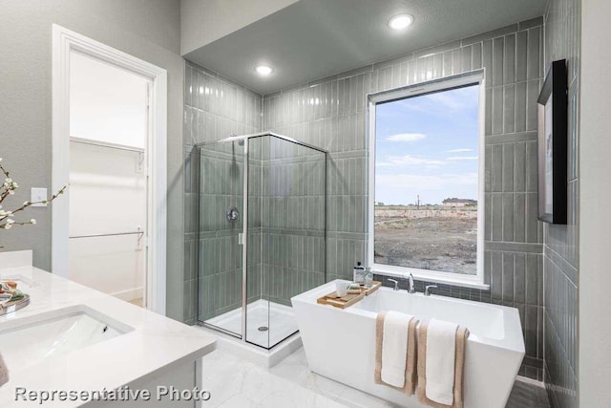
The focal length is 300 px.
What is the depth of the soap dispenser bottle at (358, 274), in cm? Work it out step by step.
Opposite edges: (359, 261), (357, 283)
Real size: about 19.8 cm
Size in pixels = sqrt((359 - 357)^2 + (283 - 261)^2) = 22 px
Distance from the camera = focal length * real size / size in pixels = 300 * 19.8 / 22 = 270.0 cm
